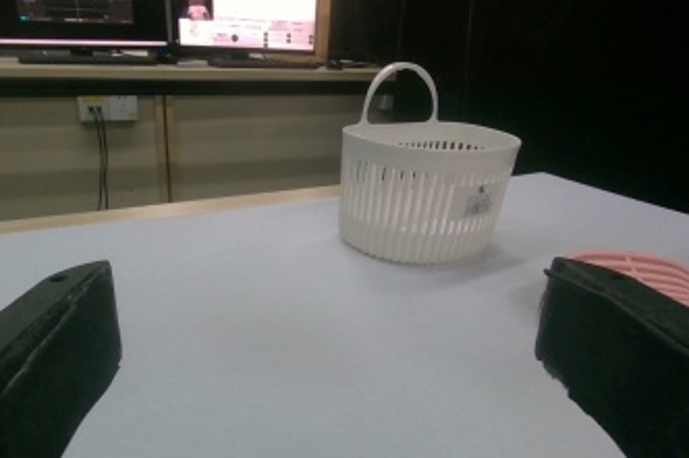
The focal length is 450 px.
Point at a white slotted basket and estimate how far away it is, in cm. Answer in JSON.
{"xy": [424, 170], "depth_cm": 34.9}
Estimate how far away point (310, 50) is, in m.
1.891
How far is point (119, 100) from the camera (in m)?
1.347
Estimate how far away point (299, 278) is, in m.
0.359
